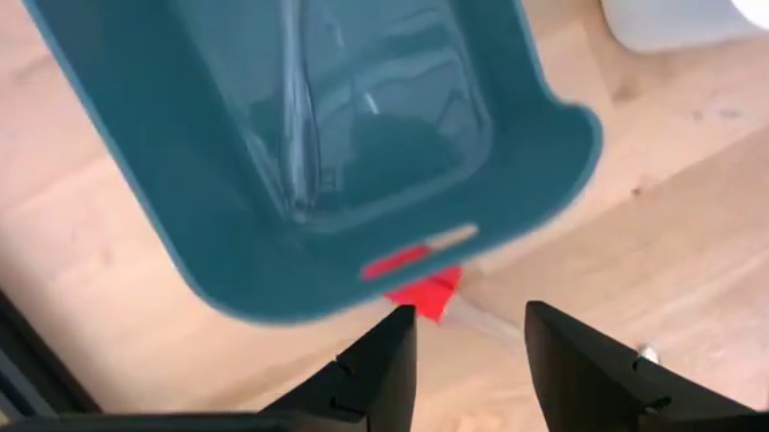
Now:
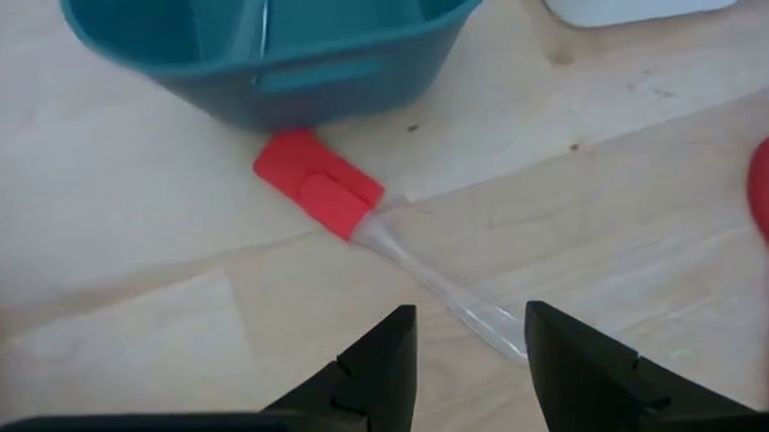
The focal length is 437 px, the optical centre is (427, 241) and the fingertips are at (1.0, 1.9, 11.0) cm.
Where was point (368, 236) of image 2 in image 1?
[454, 315]
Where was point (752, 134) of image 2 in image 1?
out of view
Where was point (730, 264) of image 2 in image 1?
out of view
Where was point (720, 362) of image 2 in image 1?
[749, 359]
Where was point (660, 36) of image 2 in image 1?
[730, 49]
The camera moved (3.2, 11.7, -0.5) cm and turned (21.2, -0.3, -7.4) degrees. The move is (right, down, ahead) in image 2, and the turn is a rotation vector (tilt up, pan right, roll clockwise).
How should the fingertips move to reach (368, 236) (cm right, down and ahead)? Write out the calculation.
Same point in image 1: (454, 315)
Lens distortion: small
Without the rotation = (454, 315) rotated by (-21.2, 0.3, 7.4) degrees = (438, 505)
Disparity in y = 505 - 236 = 269 px
Pixels from centre = 505 - 241 = 264 px
Depth = (focal length · move down - pixels from centre · move ahead) / disparity = (437 · 11.7 - 264 · (-0.5)) / 269 = (5112.9 - (-132)) / 269 = 5244.9 / 269 = 19.5 cm
Right of the camera = (x - centre x) · depth / focal length = (368 - 427) · 19.5 / 437 = -2.6 cm
Down from the camera = (y - centre y) · depth / focal length = (236 - 241) · 19.5 / 437 = -0.2 cm
From the fingertips = (right, down, depth) - fingertips = (-2.6, -0.2, 19.5) - (1.0, 1.9, 11.0) = (-3.6, -2.1, 8.5) cm
Between the fingers? no
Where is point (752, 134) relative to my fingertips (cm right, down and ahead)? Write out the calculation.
Same point in image 1: out of view, so can't triangulate
Depth by eye ≈ 23.1 cm
Right of the camera ≈ 17.4 cm
Down from the camera ≈ -5.8 cm
From the fingertips = (right, down, depth) - fingertips = (17.4, -5.8, 23.1) - (1.0, 1.9, 11.0) = (16.4, -7.7, 12.1) cm
Between the fingers? no
